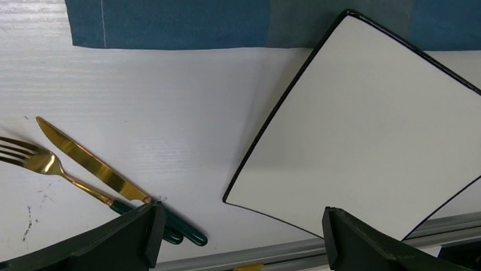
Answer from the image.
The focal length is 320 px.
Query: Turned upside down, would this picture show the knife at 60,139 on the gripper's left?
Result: No.
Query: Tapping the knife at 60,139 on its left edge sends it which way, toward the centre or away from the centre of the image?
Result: Toward the centre.
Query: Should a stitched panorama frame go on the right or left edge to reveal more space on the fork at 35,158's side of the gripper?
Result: Left.
